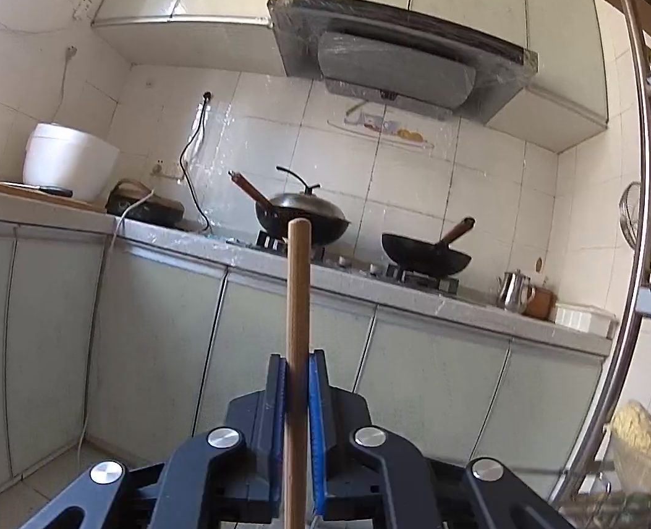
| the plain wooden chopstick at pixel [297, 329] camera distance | 119 mm |
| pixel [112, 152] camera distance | 1050 mm |
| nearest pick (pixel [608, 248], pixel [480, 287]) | pixel [608, 248] |
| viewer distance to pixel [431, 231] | 1483 mm |
